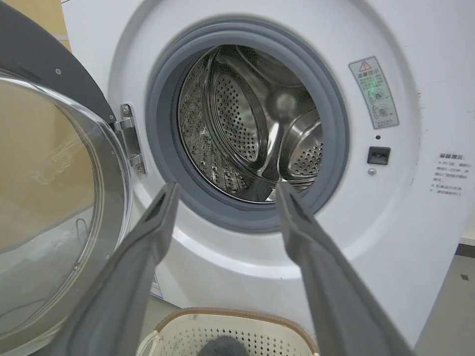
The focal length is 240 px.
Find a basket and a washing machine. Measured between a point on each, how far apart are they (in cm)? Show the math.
Basket: pixel (270, 336), depth ≈ 46.4 cm
Washing machine: pixel (231, 97), depth ≈ 73.1 cm
Offset in the image plane ≈ 55.3 cm
Depth offset = 73.1 - 46.4 = 26.7 cm
Straight-line distance = sqrt(offset in the image plane^2 + depth offset^2) = sqrt(55.3^2 + 26.7^2) = 61.4 cm
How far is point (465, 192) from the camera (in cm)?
24.6
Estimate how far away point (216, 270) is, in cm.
48.9
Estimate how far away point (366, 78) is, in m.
0.264
